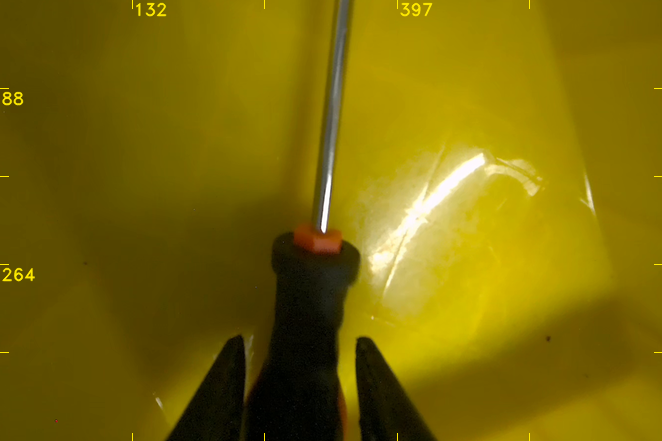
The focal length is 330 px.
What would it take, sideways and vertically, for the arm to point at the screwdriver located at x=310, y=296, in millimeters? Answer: The offset is 2 mm right and 24 mm up.
